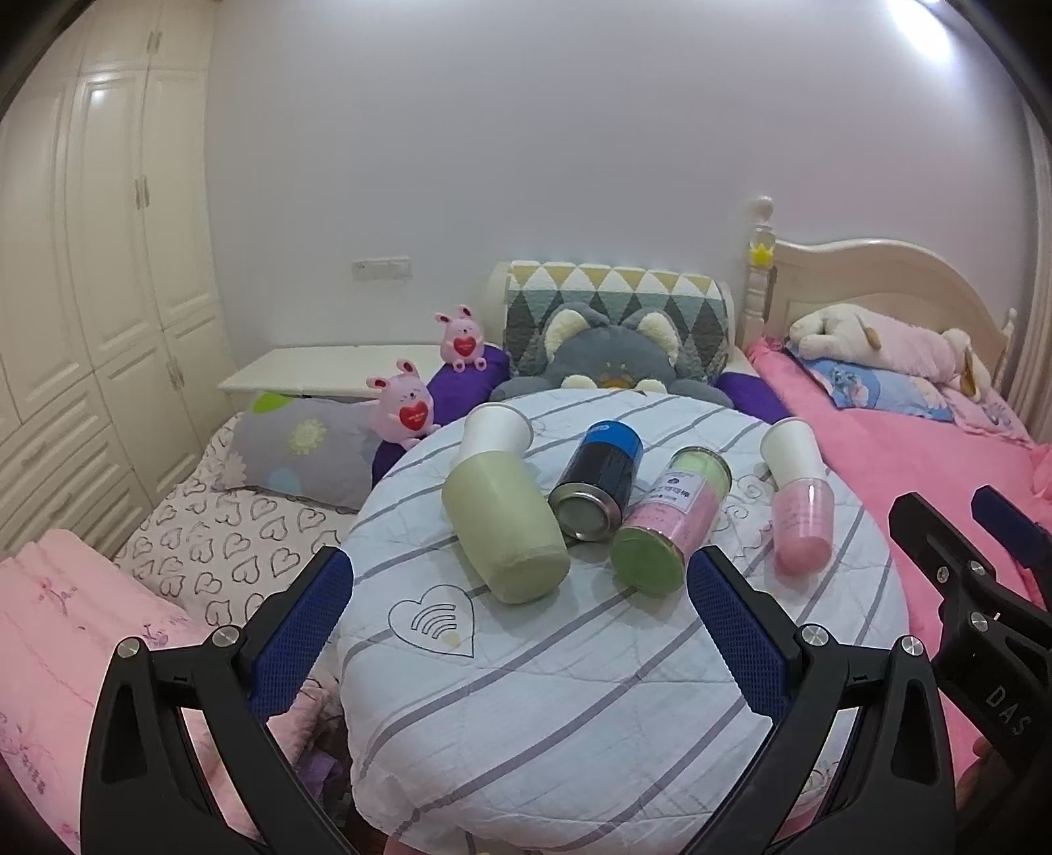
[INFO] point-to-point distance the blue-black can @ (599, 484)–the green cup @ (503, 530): 9 centimetres
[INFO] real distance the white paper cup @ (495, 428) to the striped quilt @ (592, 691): 25 centimetres
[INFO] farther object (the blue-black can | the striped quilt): the blue-black can
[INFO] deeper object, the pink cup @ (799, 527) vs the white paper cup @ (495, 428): the white paper cup
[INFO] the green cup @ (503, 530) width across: 7 centimetres
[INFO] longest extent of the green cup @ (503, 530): 12 centimetres
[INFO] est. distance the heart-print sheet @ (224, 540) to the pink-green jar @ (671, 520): 109 centimetres
